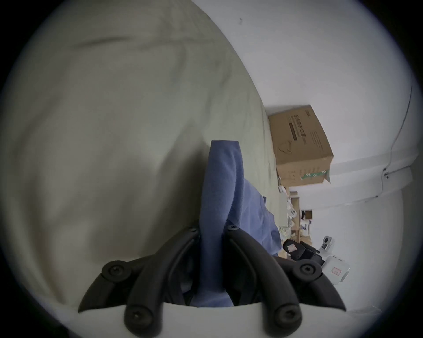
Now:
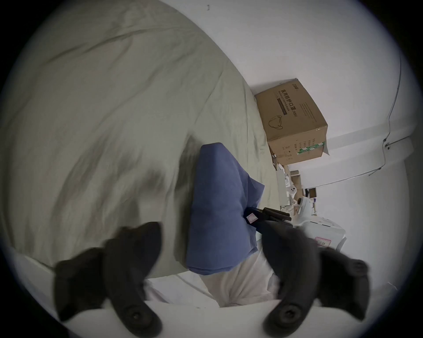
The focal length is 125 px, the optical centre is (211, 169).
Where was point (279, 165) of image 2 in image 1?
[281, 187]
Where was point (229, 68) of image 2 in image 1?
[251, 90]
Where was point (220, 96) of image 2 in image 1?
[249, 125]
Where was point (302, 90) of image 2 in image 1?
[314, 117]
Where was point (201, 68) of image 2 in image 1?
[236, 94]
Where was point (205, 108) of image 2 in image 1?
[241, 141]
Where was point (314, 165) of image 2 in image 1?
[313, 187]
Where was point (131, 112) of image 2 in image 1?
[195, 149]
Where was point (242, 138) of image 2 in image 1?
[261, 167]
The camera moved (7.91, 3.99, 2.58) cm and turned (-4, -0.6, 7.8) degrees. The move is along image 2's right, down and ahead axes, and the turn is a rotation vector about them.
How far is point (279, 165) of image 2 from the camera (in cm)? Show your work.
In image 1: (281, 187)
Lens distortion: too large to triangulate
Depth: about 115.9 cm
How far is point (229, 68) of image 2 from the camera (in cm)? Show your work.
In image 1: (251, 90)
Lens distortion: too large to triangulate
Depth: about 58.3 cm
